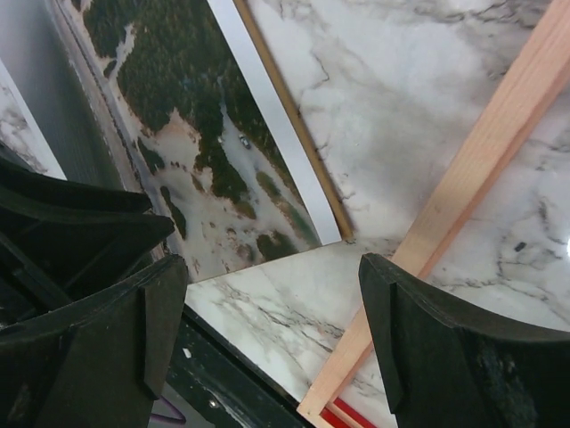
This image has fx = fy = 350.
I need to know: is the surface at (x=316, y=237) over 400 mm from the camera? (Y/N)

N

Going by depth from the camera, is the surface at (x=98, y=85) the nearer one relative to the surface at (x=264, y=246)? (Y/N)

N

Need the camera-distance difference: the surface at (x=54, y=53) minus the surface at (x=556, y=49). Answer in millimetres. Digits only.

184

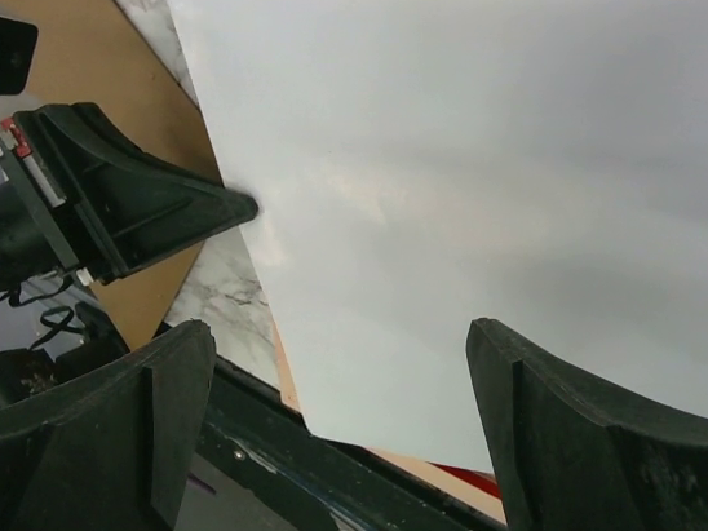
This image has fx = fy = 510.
I need to know: is the surface at (x=255, y=98) over 120 mm from the camera? (Y/N)

Y

Going by depth from the camera, is the surface at (x=48, y=385) the nearer one relative to the surface at (x=594, y=348)? (Y/N)

N

Need the camera-distance difference: the surface at (x=141, y=78) minus the surface at (x=65, y=448). Answer in millimetres. Digits only.

288

